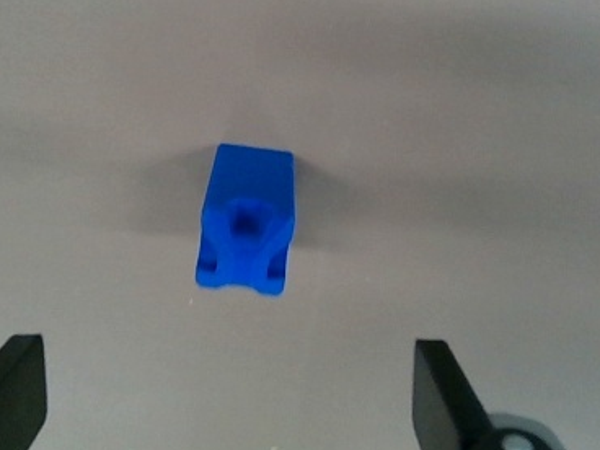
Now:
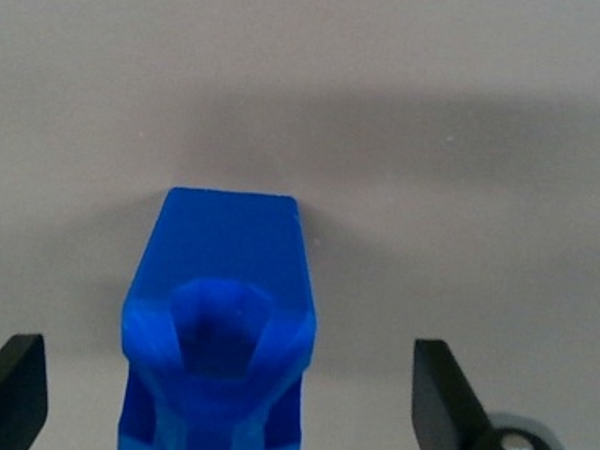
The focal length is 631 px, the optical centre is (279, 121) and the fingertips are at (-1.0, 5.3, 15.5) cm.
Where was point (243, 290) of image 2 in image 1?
[260, 204]
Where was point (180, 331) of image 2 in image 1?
[229, 221]
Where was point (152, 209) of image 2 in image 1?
[208, 156]
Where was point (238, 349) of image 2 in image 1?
[256, 232]
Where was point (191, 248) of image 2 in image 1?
[233, 181]
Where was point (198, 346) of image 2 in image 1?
[237, 228]
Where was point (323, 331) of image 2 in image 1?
[302, 225]
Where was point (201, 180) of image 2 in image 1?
[238, 139]
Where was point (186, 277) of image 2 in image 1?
[231, 197]
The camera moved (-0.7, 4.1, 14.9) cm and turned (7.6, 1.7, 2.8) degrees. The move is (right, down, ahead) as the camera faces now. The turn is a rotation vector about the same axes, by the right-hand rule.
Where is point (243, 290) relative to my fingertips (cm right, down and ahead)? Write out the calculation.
Match in image 1: (260, 204)
Lens distortion: small
Corrected for the turn = (260, 204) rotated by (-7.6, -1.7, -2.8) degrees = (247, 293)
Parallax in x = 247 - 243 = 4 px, too small to triangulate
Depth by eye ≈ 15.8 cm
Right of the camera = (x - centre x) · depth / focal length = (243 - 279) · 15.8 / 631 = -0.9 cm
Down from the camera = (y - centre y) · depth / focal length = (290 - 121) · 15.8 / 631 = 4.2 cm
Offset = (right, down, depth) - fingertips = (-0.9, 4.2, 15.8) - (-1.0, 5.3, 15.5) = (0.1, -1.1, 0.3) cm
Between the fingers? maybe
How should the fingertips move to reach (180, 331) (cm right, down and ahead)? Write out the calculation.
Match in image 1: (229, 221)
Lens distortion: small
Corrected for the turn = (229, 221) rotated by (-7.6, -1.7, -2.8) degrees = (215, 312)
Parallax in x = 215 - 180 = 35 px
Pixels from centre = 215 - 279 = -64 px
Depth = (focal length · move right - pixels from centre · move ahead) / parallax = (631 · (-0.7) - (-64) · 14.9) / 35 = (-441.7 - (-953.6)) / 35 = 511.9 / 35 = 14.6 cm
Right of the camera = (x - centre x) · depth / focal length = (180 - 279) · 14.6 / 631 = -2.3 cm
Down from the camera = (y - centre y) · depth / focal length = (331 - 121) · 14.6 / 631 = 4.9 cm
Offset = (right, down, depth) - fingertips = (-2.3, 4.9, 14.6) - (-1.0, 5.3, 15.5) = (-1.3, -0.4, -0.9) cm
Between the fingers? yes
